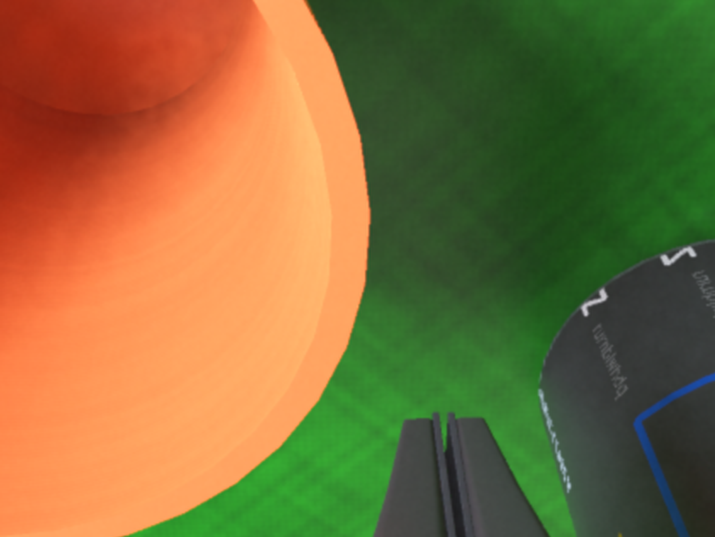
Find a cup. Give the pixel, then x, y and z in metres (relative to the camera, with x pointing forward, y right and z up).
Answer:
(61, 206), at (0.130, -0.042, 0.009)

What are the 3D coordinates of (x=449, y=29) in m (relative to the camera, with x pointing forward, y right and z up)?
(0.146, 0.015, 0.038)

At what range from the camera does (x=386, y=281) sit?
0.569ft

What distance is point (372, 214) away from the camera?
165 mm

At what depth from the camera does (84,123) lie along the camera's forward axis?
0.15 meters

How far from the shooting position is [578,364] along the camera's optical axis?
0.17m

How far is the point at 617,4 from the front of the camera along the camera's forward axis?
0.476ft

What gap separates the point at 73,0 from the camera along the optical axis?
0.14 metres

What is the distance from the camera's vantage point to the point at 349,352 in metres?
0.18

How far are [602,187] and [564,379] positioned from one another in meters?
0.04

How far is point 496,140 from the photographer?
6.20 inches

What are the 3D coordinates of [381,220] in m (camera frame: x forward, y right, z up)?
(0.166, 0.004, 0.009)

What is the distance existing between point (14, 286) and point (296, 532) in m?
0.12

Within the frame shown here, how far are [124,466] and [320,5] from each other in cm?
8.1
